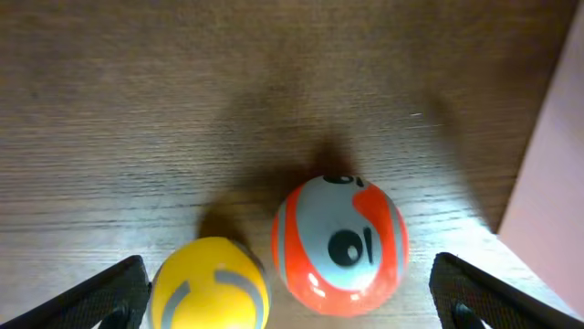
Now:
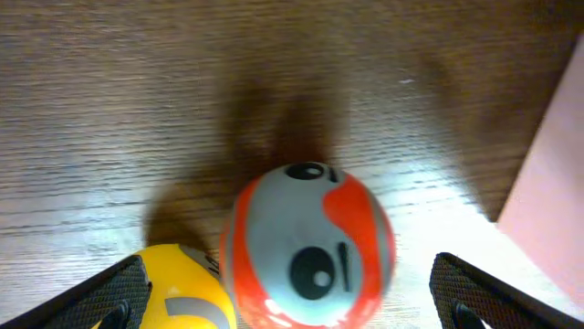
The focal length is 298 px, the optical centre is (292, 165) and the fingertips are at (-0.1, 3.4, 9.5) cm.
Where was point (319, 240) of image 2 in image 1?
[351, 225]
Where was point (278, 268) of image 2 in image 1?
[321, 244]
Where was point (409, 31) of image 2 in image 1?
[417, 78]
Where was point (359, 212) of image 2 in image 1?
[380, 208]
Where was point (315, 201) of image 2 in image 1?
[347, 199]
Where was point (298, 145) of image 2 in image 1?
[330, 162]
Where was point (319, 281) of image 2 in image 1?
[350, 255]
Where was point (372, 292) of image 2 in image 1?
[391, 268]
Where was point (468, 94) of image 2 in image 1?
[467, 125]
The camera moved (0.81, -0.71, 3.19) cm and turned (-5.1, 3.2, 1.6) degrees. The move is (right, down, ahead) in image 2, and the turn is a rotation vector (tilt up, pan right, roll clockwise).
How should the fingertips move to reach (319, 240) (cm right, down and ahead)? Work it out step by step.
In image 1: (351, 225)
Lens distortion: small
Corrected for the turn = (351, 225) rotated by (5.1, -3.2, -1.6) degrees = (334, 196)
Disparity in y = 196 - 240 = -44 px
Pixels from centre = 196 - 165 = 31 px
Depth = (focal length * move down - pixels from centre * move ahead) / disparity = (298 * (-0.71) - 31 * 3.19) / (-44) = (-211.58 - 98.89) / (-44) = -310.47 / (-44) = 7.1 cm
Right of the camera = (x - centre x) * depth / focal length = (319 - 292) * 7.1 / 298 = 0.6 cm
Down from the camera = (y - centre y) * depth / focal length = (240 - 165) * 7.1 / 298 = 1.8 cm
Offset = (right, down, depth) - fingertips = (0.6, 1.8, 7.1) - (-0.1, 3.4, 9.5) = (0.7, -1.6, -2.4) cm
Would the fingertips close on that exact spot? no
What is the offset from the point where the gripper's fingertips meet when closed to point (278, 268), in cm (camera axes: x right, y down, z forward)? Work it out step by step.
In image 1: (321, 244)
Lens distortion: small
Corrected for the turn = (321, 244) rotated by (5.1, -3.2, -1.6) degrees = (306, 215)
Disparity in y = 215 - 268 = -53 px
Pixels from centre = 215 - 165 = 50 px
Depth = (focal length * move down - pixels from centre * move ahead) / disparity = (298 * (-0.71) - 50 * 3.19) / (-53) = (-211.58 - 159.5) / (-53) = -371.08 / (-53) = 7.0 cm
Right of the camera = (x - centre x) * depth / focal length = (278 - 292) * 7.0 / 298 = -0.3 cm
Down from the camera = (y - centre y) * depth / focal length = (268 - 165) * 7.0 / 298 = 2.4 cm
Offset = (right, down, depth) - fingertips = (-0.3, 2.4, 7.0) - (-0.1, 3.4, 9.5) = (-0.2, -1.0, -2.5) cm
Would the fingertips close on that exact spot? no
